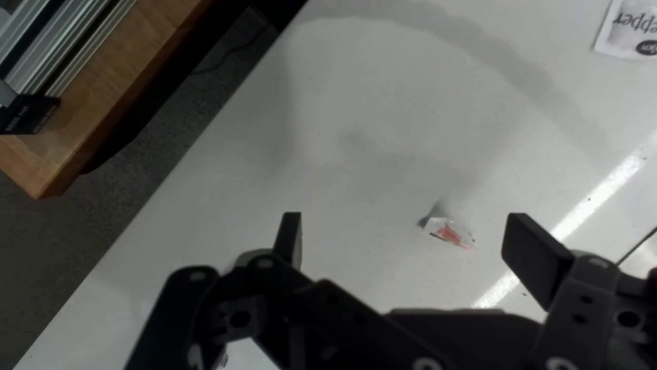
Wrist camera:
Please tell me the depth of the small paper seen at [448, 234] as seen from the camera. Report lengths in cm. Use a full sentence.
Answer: The small paper seen at [448, 234] has a depth from the camera of 19.6 centimetres.
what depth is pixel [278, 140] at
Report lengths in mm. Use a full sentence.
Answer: From the viewpoint of this photo, pixel [278, 140] is 197 millimetres away.
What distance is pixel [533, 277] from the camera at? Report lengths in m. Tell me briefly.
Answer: The z-distance from the camera to pixel [533, 277] is 0.138 metres.
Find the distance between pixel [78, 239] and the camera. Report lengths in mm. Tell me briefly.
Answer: Pixel [78, 239] is at a depth of 1151 millimetres.
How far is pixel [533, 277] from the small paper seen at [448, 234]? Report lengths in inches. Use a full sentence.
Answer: A straight line from pixel [533, 277] to the small paper seen at [448, 234] would be 2.4 inches long.
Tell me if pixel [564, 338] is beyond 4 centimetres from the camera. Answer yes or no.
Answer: Yes.
